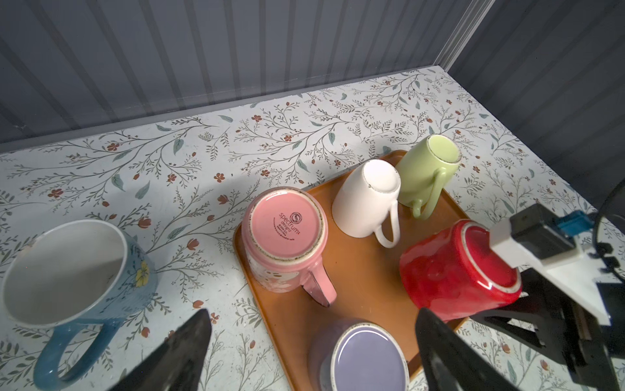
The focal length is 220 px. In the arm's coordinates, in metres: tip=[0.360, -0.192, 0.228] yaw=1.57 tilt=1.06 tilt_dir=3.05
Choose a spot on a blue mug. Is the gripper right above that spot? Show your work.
Blue mug: pixel (81, 277)
Spot straight below the gripper: (285, 338)
Error right in the picture ≈ -0.223 m
Error up in the picture ≈ 0.050 m
Picture right, in the arm's axes = (cos(yaw), sin(yaw)) = (cos(1.57), sin(1.57)) = (0.001, 1.000)
Picture up, in the arm's axes = (-sin(yaw), cos(yaw)) = (-1.000, 0.001)
Move = error right × picture right + error up × picture up = -0.223 × (0.001, 1.000) + 0.050 × (-1.000, 0.001) = (-0.050, -0.223) m
Goal = tip + move = (0.360, -0.192) + (-0.050, -0.223) = (0.310, -0.415) m
Distance to move = √((-0.050)² + (-0.223)²) = 0.229 m
Lined up (within 0.02 m)? 0.229 ≥ 0.02, so no
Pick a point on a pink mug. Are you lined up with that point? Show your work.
Pink mug: pixel (285, 222)
Spot straight below the gripper: (285, 338)
Error right in the picture ≈ -0.013 m
Error up in the picture ≈ 0.089 m
Picture right, in the arm's axes = (cos(yaw), sin(yaw)) = (cos(1.57), sin(1.57)) = (0.001, 1.000)
Picture up, in the arm's axes = (-sin(yaw), cos(yaw)) = (-1.000, 0.001)
Move = error right × picture right + error up × picture up = -0.013 × (0.001, 1.000) + 0.089 × (-1.000, 0.001) = (-0.089, -0.013) m
Goal = tip + move = (0.360, -0.192) + (-0.089, -0.013) = (0.271, -0.205) m
Distance to move = √((-0.089)² + (-0.013)²) = 0.090 m
Lined up (within 0.02 m)? 0.090 ≥ 0.02, so no
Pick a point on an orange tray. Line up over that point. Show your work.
Orange tray: pixel (361, 265)
Spot straight below the gripper: (285, 338)
Error right in the picture ≈ 0.108 m
Error up in the picture ≈ 0.088 m
Picture right, in the arm's axes = (cos(yaw), sin(yaw)) = (cos(1.57), sin(1.57)) = (0.001, 1.000)
Picture up, in the arm's axes = (-sin(yaw), cos(yaw)) = (-1.000, 0.001)
Move = error right × picture right + error up × picture up = 0.108 × (0.001, 1.000) + 0.088 × (-1.000, 0.001) = (-0.088, 0.108) m
Goal = tip + move = (0.360, -0.192) + (-0.088, 0.108) = (0.272, -0.084) m
Distance to move = √((-0.088)² + 0.108²) = 0.139 m
Lined up already (within 0.02 m)? 0.139 ≥ 0.02, so no
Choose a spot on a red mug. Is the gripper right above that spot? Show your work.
Red mug: pixel (456, 279)
Spot straight below the gripper: (285, 338)
Error right in the picture ≈ 0.152 m
Error up in the picture ≈ 0.042 m
Picture right, in the arm's axes = (cos(yaw), sin(yaw)) = (cos(1.57), sin(1.57)) = (0.001, 1.000)
Picture up, in the arm's axes = (-sin(yaw), cos(yaw)) = (-1.000, 0.001)
Move = error right × picture right + error up × picture up = 0.152 × (0.001, 1.000) + 0.042 × (-1.000, 0.001) = (-0.042, 0.152) m
Goal = tip + move = (0.360, -0.192) + (-0.042, 0.152) = (0.318, -0.040) m
Distance to move = √((-0.042)² + 0.152²) = 0.158 m
Lined up (within 0.02 m)? 0.158 ≥ 0.02, so no
